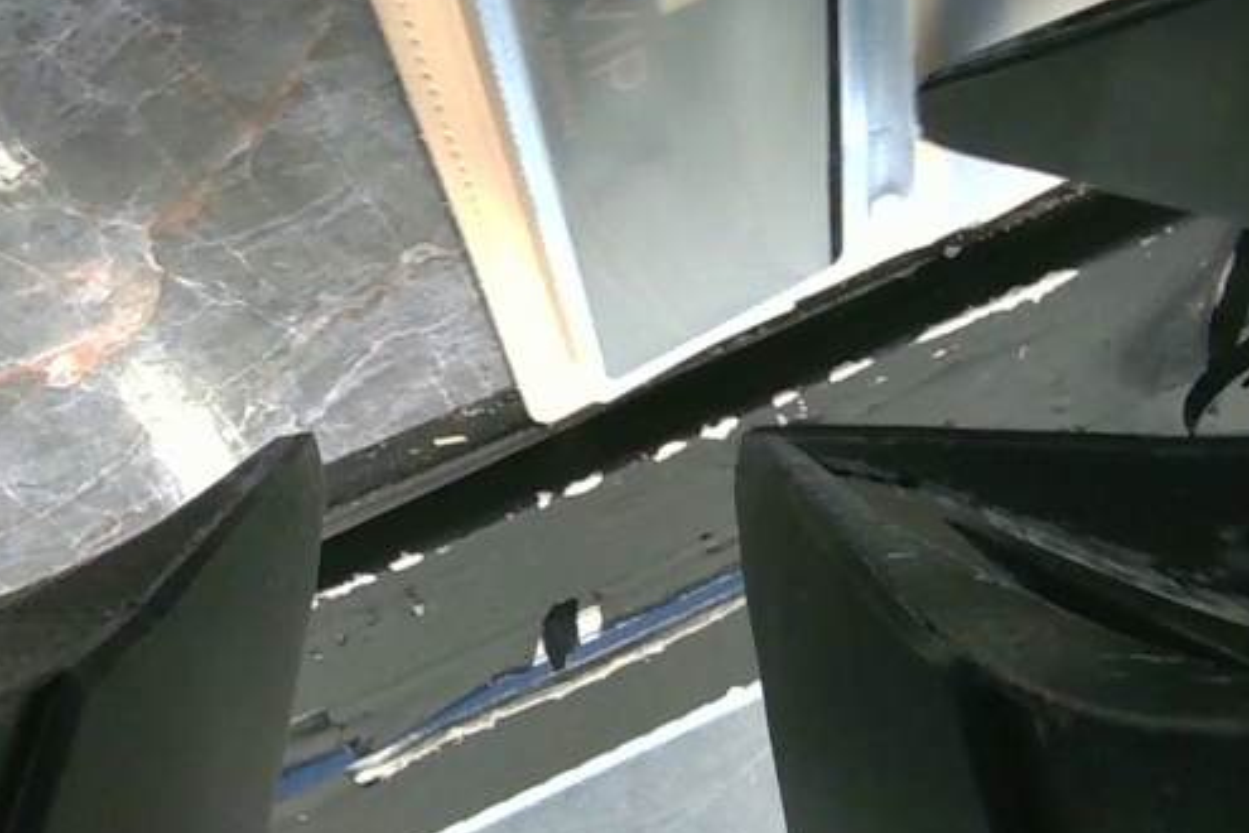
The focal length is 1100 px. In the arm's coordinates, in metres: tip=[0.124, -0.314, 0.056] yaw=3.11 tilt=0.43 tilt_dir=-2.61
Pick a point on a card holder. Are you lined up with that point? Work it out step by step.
Card holder: at (465, 124)
Where the gripper would land: (418, 262)
Gap right in the picture ≈ 0.008 m
Gap up in the picture ≈ 0.026 m
Picture right, in the arm's axes = (cos(yaw), sin(yaw)) = (cos(3.11), sin(3.11)) = (-1.000, 0.032)
Picture up, in the arm's axes = (-sin(yaw), cos(yaw)) = (-0.032, -1.000)
Move = gap right × picture right + gap up × picture up = 0.008 × (-1.000, 0.032) + 0.026 × (-0.032, -1.000) = (-0.009, -0.026) m
Goal = tip + move = (0.124, -0.314) + (-0.009, -0.026) = (0.115, -0.340) m
Distance to move = √((-0.009)² + (-0.026)²) = 0.028 m
Lined up (within 0.02 m)? 0.028 ≥ 0.02, so no
